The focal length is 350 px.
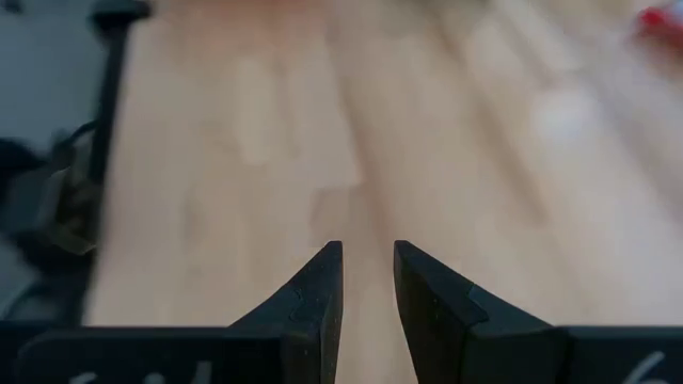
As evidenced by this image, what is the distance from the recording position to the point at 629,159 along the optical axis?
30.7 centimetres

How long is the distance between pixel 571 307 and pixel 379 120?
0.205 meters

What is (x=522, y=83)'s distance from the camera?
0.347 metres

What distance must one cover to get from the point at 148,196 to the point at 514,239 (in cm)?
27.9

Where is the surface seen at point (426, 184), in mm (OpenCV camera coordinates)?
(71, -9, 281)

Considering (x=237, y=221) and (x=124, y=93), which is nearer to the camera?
(x=237, y=221)

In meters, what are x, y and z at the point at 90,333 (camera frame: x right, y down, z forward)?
(-0.025, 0.014, 0.035)

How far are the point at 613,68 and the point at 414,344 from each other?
0.428 meters

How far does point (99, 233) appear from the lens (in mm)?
244

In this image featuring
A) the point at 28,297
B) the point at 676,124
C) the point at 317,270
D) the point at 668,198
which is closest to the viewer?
the point at 317,270

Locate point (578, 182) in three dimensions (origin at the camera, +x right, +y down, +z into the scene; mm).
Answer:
(203, -10, 290)

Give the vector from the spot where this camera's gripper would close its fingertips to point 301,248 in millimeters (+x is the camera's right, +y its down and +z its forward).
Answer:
(-37, 19, 139)

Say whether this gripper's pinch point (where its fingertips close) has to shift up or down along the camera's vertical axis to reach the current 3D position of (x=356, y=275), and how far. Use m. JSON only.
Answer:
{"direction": "down", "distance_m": 0.038}

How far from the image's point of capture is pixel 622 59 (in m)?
0.376

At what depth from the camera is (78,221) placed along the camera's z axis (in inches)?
8.64

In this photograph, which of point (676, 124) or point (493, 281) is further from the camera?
point (676, 124)

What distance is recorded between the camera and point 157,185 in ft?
0.877

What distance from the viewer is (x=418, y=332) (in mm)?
84

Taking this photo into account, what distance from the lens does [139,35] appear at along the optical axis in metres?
0.351

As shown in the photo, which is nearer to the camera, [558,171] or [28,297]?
[28,297]

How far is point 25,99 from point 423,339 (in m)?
0.385

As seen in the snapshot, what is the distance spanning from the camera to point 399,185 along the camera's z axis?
279 millimetres

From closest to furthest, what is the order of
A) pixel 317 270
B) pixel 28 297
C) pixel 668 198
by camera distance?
pixel 317 270 → pixel 28 297 → pixel 668 198

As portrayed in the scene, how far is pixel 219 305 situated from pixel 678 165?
400mm

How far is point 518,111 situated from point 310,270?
318mm

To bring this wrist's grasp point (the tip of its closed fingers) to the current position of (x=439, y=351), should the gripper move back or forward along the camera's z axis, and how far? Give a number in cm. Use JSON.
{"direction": "back", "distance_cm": 3.6}

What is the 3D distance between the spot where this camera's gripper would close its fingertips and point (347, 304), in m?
0.133
